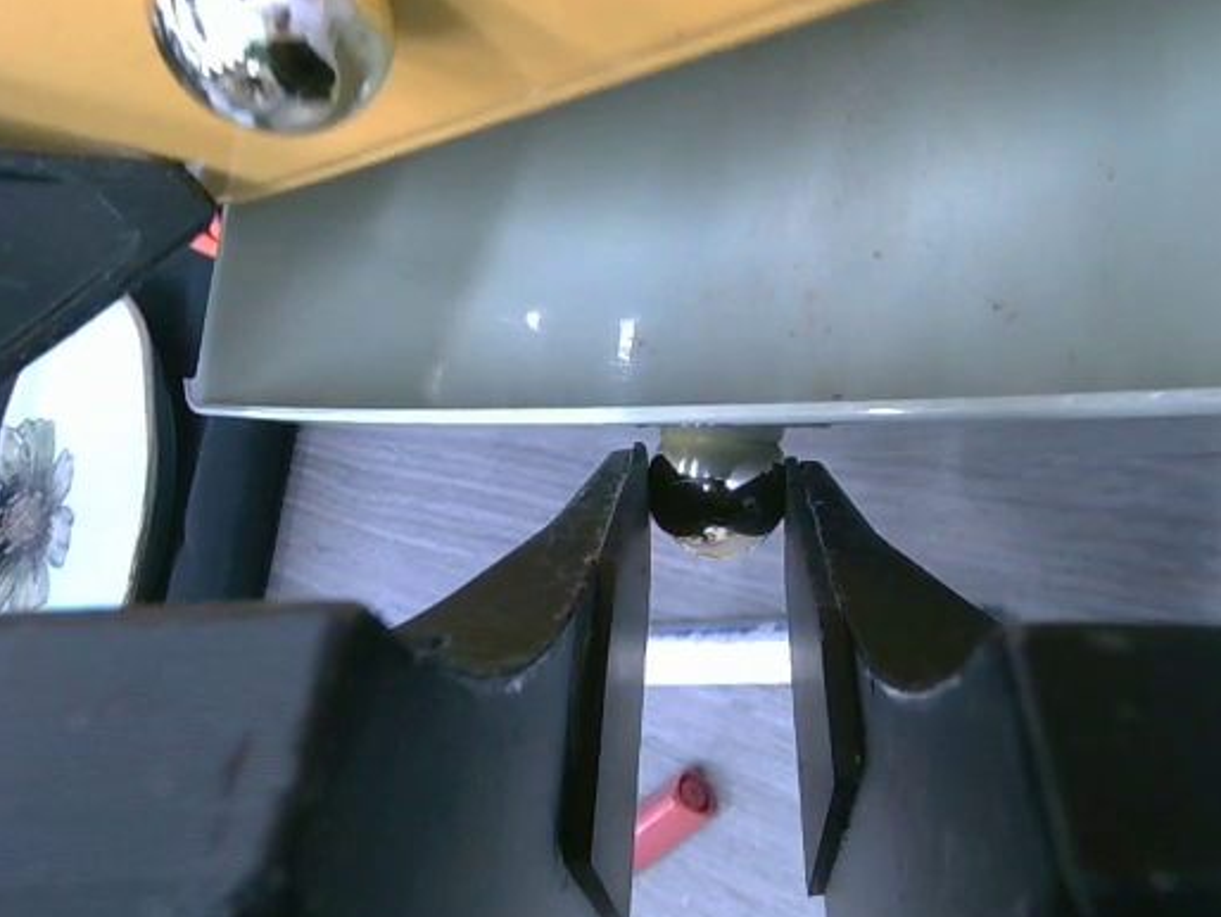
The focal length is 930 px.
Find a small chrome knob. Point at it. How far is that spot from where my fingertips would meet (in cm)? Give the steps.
Where the fingertips would meet: at (722, 486), depth ≈ 14.9 cm
Small chrome knob: at (269, 13), depth ≈ 8.4 cm
Ahead = object depth − fingertip depth = 8.4 − 14.9 = -6.5 cm
Right of the fingertips ≈ -4.0 cm
Down from the fingertips ≈ -5.1 cm
Straight-line distance = √(ahead² + right² + down²) = √((-6.5)² + (-4.0)² + (-5.1)²) = 9.2 cm
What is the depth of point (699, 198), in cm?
19.9
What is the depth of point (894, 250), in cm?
17.4
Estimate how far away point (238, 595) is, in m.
0.34
